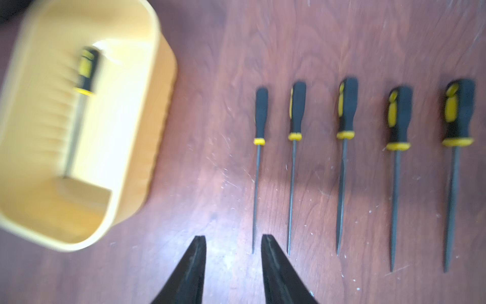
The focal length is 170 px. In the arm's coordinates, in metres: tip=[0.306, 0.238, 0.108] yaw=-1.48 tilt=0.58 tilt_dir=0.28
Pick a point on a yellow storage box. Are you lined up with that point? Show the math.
Yellow storage box: at (168, 78)
Where the gripper would land: (248, 207)
Offset right in the picture ≈ -0.094 m
Offset up in the picture ≈ 0.142 m
Picture right, in the arm's axes = (cos(yaw), sin(yaw)) = (cos(-1.48), sin(-1.48)) = (0.091, -0.996)
Picture up, in the arm's axes = (-sin(yaw), cos(yaw)) = (0.996, 0.091)
Move = offset right * picture right + offset up * picture up = -0.094 * (0.091, -0.996) + 0.142 * (0.996, 0.091) = (0.133, 0.107) m
Target = tip + move = (0.306, 0.238) + (0.133, 0.107) = (0.439, 0.345) m
Length of the move = sqrt(0.133^2 + 0.107^2) = 0.171 m
Lined up (within 0.02 m)? 0.171 >= 0.02, so no
